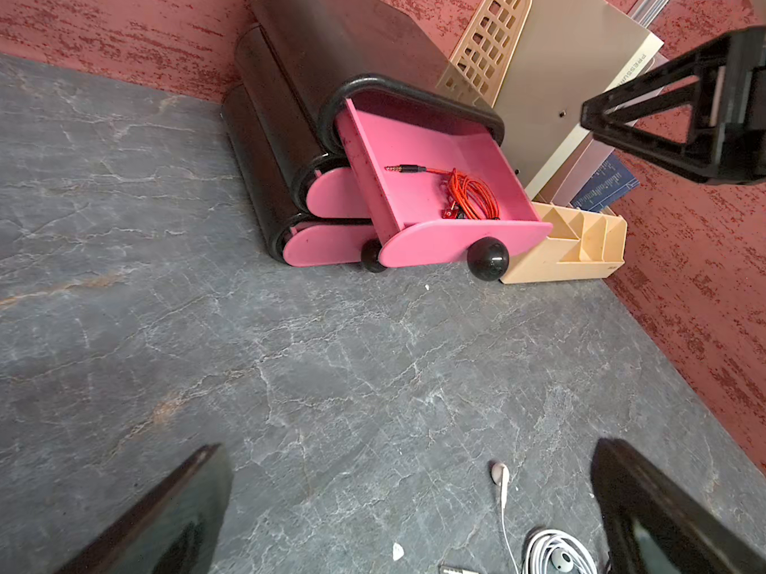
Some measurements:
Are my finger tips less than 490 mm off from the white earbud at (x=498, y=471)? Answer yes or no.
Yes
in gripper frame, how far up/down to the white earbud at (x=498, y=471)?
Down: 217 mm
